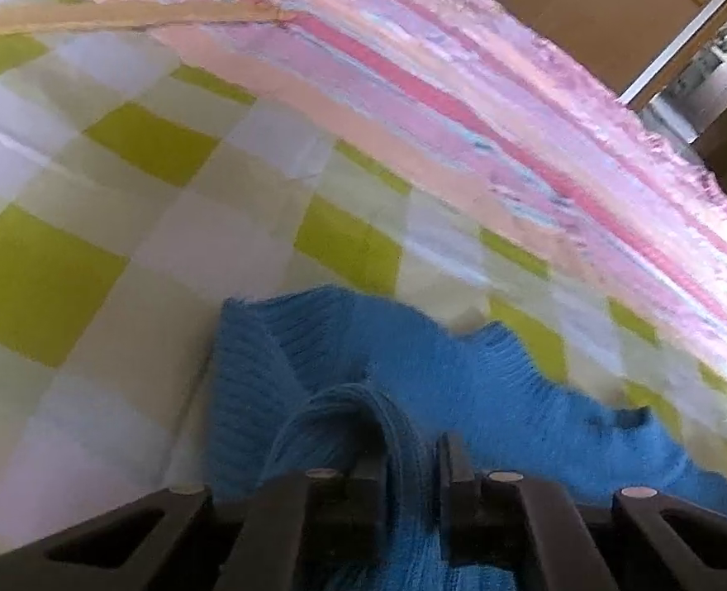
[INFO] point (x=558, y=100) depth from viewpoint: 29.3 in.
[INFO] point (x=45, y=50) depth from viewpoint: 11.1 in.
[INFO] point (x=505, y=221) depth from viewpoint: 17.0 in.
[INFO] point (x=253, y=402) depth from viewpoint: 7.5 in.
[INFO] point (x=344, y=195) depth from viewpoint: 13.3 in.
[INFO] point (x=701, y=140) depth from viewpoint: 150.7 in.
